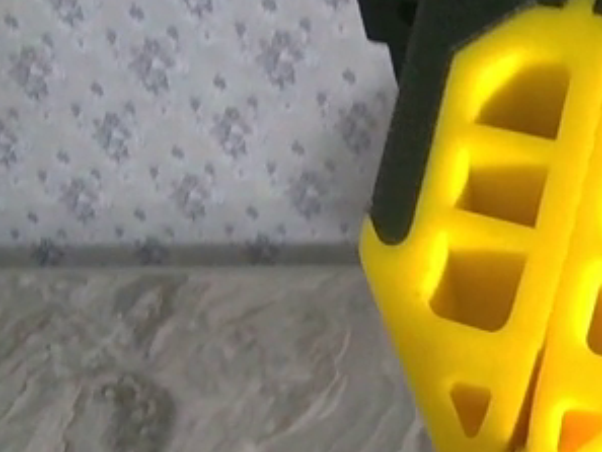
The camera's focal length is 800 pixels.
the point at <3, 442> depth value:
587 mm
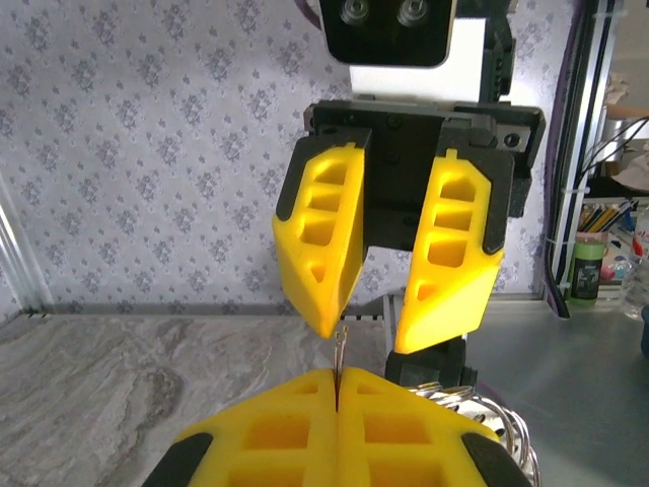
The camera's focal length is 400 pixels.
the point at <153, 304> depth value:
828 mm
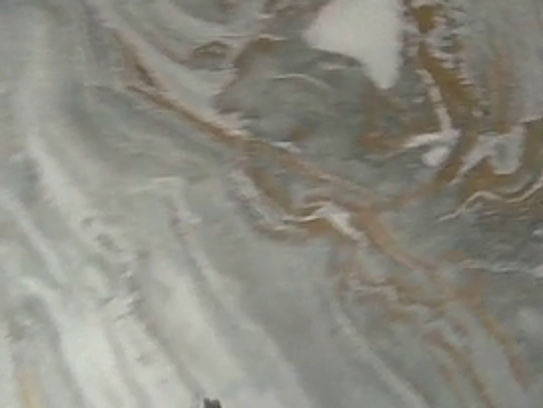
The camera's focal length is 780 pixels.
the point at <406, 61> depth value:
150 mm
